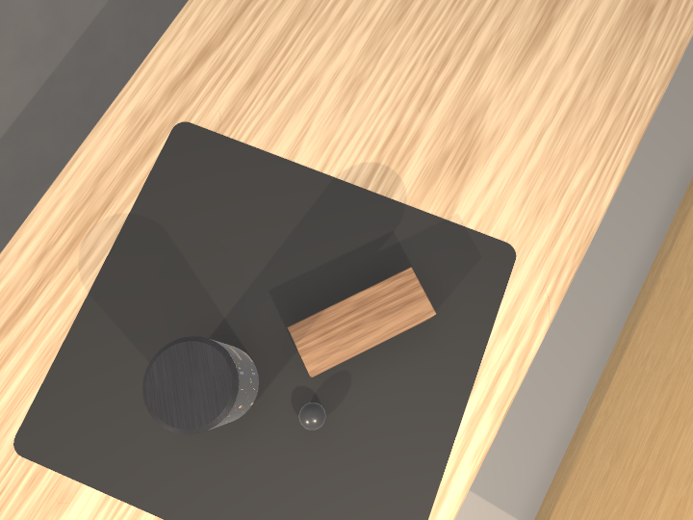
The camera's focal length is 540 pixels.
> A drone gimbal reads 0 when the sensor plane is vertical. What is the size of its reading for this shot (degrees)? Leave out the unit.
77
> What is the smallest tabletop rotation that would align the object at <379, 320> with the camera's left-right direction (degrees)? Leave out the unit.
26
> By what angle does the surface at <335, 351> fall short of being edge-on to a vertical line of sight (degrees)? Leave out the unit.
90
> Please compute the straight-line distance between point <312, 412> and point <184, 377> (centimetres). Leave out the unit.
13
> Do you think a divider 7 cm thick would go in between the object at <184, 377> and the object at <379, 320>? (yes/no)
no
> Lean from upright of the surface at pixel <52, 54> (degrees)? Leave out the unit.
0
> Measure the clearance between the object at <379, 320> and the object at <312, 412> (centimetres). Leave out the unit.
2
